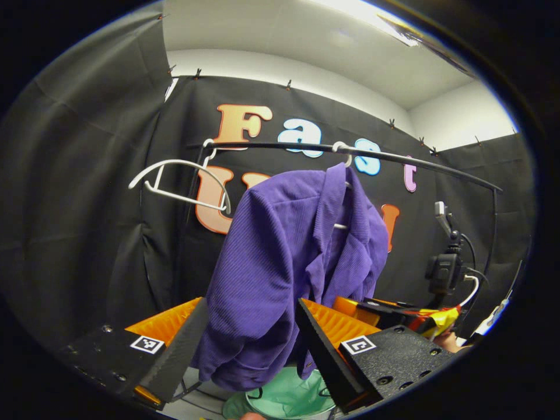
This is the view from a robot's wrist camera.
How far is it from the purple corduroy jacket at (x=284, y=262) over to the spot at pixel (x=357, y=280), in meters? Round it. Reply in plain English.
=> The actual distance between the purple corduroy jacket at (x=284, y=262) and the spot at pixel (x=357, y=280) is close to 0.18 m.
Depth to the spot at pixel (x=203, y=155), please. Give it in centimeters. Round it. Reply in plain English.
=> In camera coordinates, the spot at pixel (x=203, y=155) has a depth of 45 cm.
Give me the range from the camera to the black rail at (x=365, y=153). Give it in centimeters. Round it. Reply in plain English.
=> Relative to the camera, the black rail at (x=365, y=153) sits at a depth of 35 cm.
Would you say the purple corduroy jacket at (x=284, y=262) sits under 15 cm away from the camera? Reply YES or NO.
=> NO
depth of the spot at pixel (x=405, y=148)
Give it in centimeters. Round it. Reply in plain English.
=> The depth of the spot at pixel (x=405, y=148) is 93 cm.
